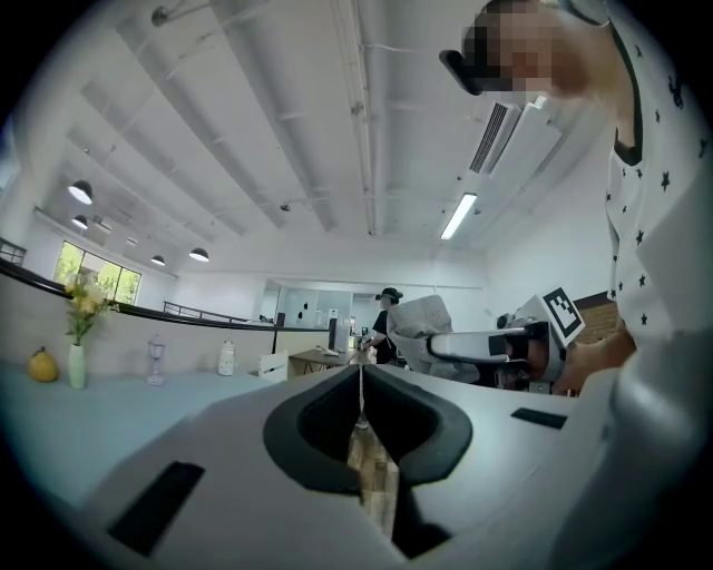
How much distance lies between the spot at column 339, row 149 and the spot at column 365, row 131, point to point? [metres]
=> 0.695 m
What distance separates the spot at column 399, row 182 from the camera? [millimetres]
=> That's 2657 mm.
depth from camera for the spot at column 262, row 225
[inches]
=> Looks like 169.3 in.
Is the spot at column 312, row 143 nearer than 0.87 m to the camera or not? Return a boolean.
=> False
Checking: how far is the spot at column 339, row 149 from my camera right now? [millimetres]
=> It's about 2210 mm away.
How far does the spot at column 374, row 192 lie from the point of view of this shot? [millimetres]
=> The camera is 2727 mm from the spot at column 374, row 192.
